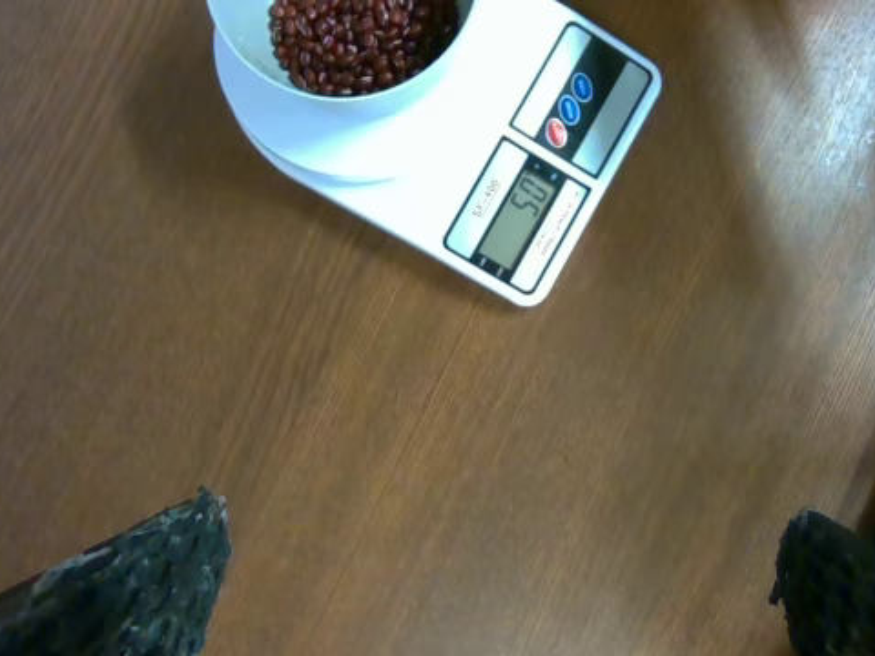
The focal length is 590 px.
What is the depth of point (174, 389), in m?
0.33
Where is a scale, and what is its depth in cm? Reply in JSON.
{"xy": [478, 174], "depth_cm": 31.4}
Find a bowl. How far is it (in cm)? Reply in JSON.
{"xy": [239, 30], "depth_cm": 26.5}
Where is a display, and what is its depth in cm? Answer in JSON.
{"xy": [525, 206], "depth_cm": 31.7}
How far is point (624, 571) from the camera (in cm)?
32.6
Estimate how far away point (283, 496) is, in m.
0.33
